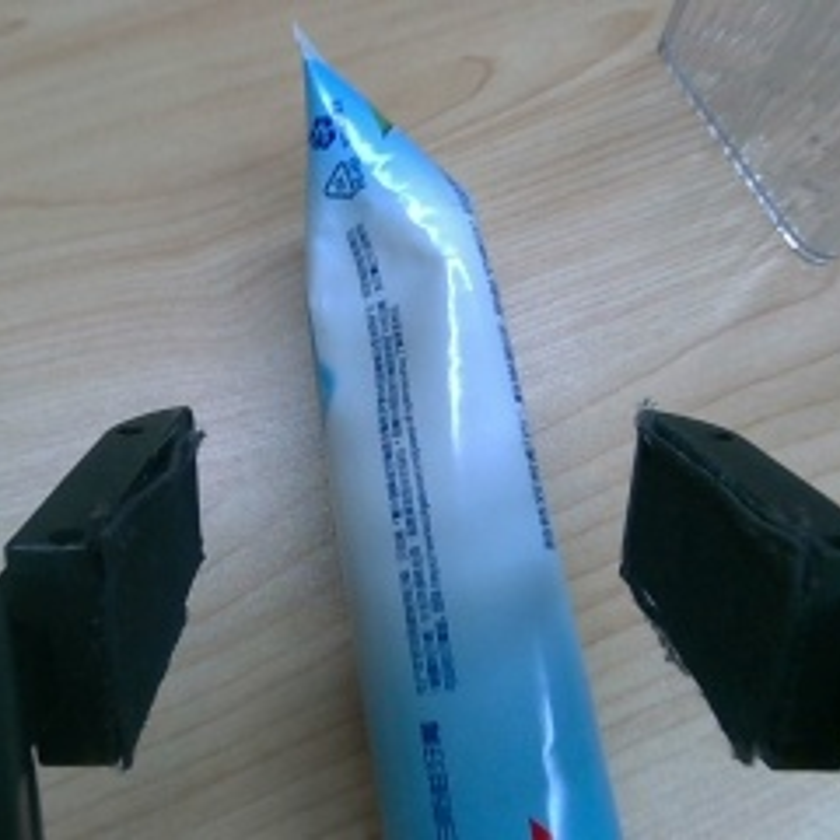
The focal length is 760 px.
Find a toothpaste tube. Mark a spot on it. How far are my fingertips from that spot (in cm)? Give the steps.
Where the fingertips would meet: pixel (408, 471), depth ≈ 11.4 cm
Toothpaste tube: pixel (488, 768), depth ≈ 10.9 cm
Ahead = object depth - fingertip depth = 10.9 - 11.4 = -0.5 cm
Right of the fingertips ≈ 1.1 cm
Down from the fingertips ≈ 4.3 cm
Distance = √(ahead² + right² + down²) = √((-0.5)² + 1.1² + 4.3²) = 4.5 cm
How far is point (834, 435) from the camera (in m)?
0.17
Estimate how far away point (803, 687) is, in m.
0.07
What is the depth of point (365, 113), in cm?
14.3
